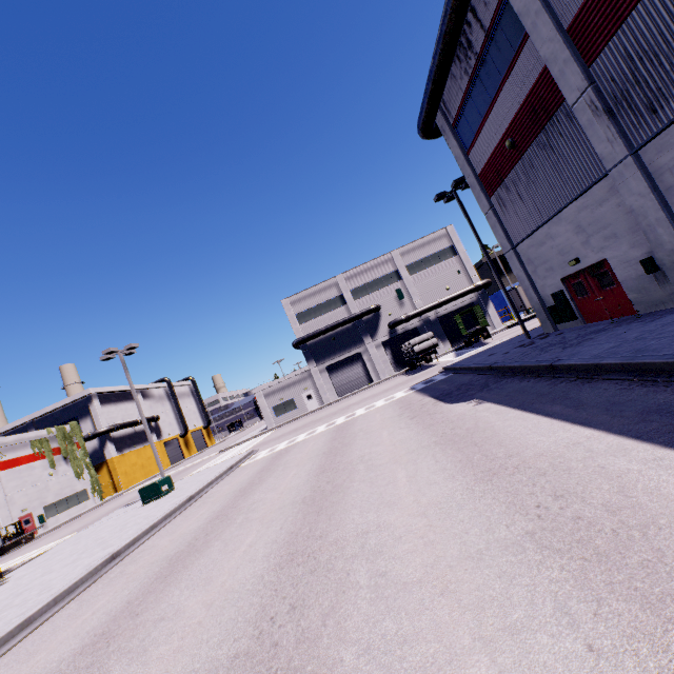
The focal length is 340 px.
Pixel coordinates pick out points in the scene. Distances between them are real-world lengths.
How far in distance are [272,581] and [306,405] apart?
39097 mm

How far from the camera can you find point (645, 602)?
2596 millimetres

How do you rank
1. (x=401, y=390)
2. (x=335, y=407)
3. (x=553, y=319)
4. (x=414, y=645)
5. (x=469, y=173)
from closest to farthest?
(x=414, y=645) → (x=553, y=319) → (x=469, y=173) → (x=401, y=390) → (x=335, y=407)

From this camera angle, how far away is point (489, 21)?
43.9 ft

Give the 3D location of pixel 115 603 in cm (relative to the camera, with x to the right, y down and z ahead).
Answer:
(-481, 579, 731)

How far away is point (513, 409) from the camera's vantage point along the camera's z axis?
28.6ft

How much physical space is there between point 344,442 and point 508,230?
1403 cm

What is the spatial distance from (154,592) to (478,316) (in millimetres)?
29103

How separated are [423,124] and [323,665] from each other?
22629mm

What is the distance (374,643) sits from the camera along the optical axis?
331 cm

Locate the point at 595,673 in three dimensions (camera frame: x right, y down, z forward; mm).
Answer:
(1752, 2280, 2283)

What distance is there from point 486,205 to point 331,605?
19.8m

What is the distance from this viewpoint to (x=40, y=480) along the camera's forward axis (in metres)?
38.2

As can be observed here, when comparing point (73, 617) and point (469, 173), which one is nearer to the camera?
point (73, 617)

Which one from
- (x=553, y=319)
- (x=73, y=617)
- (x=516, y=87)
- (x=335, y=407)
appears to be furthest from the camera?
(x=335, y=407)

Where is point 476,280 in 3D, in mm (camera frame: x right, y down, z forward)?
(18128, -7320, 43781)

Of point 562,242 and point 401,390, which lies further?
point 401,390

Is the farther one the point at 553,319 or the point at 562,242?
the point at 553,319

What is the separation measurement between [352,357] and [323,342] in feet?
13.9

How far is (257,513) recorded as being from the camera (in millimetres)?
9398

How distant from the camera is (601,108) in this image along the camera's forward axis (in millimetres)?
10375

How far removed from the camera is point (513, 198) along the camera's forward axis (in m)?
16.5

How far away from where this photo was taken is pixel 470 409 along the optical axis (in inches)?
417
